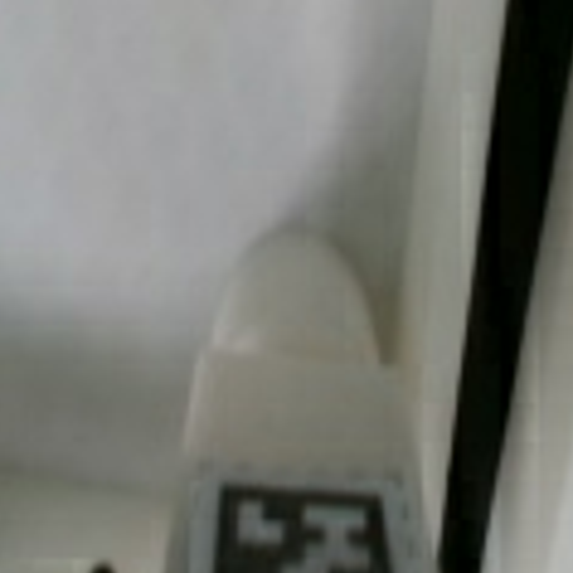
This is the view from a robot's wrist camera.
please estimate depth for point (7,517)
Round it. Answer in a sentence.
In this image, the depth of point (7,517) is roughly 15 centimetres.
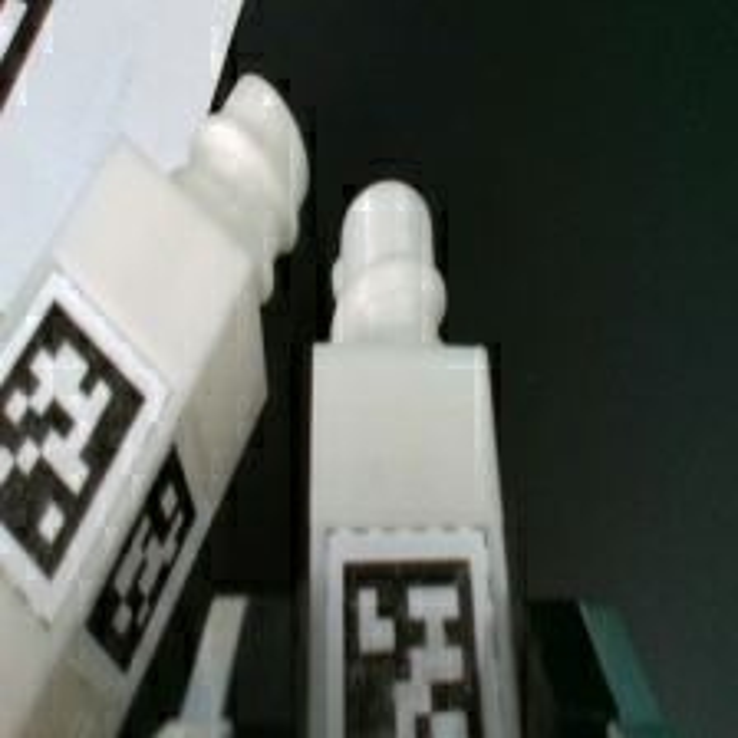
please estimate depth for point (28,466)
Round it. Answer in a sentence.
In this image, the depth of point (28,466) is roughly 8 centimetres.
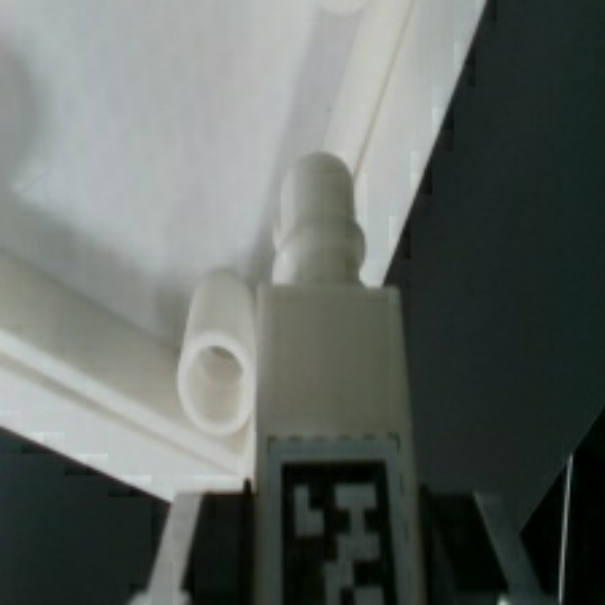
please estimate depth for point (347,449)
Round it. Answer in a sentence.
In this image, the depth of point (347,449) is roughly 8 centimetres.
